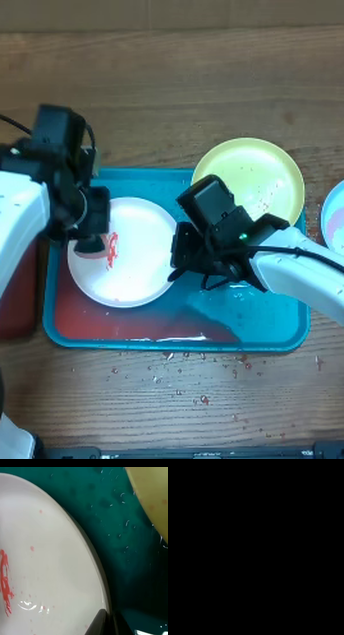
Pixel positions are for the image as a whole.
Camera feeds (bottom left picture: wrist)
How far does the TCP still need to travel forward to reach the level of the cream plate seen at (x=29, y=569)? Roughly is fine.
2 in
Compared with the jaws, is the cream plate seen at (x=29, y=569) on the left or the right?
left
